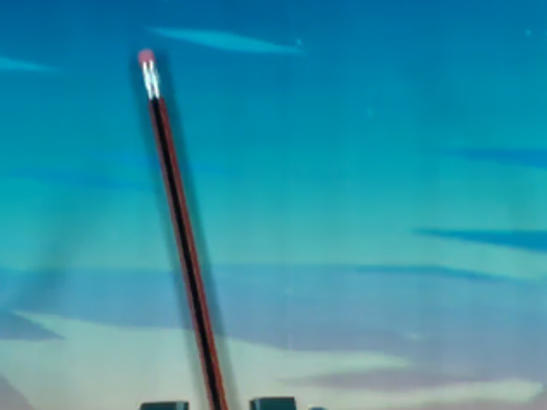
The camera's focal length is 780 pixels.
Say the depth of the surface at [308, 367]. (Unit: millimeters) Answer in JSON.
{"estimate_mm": 333}

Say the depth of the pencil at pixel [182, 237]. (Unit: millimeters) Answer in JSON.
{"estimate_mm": 332}

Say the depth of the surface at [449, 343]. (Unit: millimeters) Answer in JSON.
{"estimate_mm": 334}

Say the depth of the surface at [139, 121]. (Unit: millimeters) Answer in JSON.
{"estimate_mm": 332}

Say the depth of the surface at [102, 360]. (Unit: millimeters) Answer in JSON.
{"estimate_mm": 331}

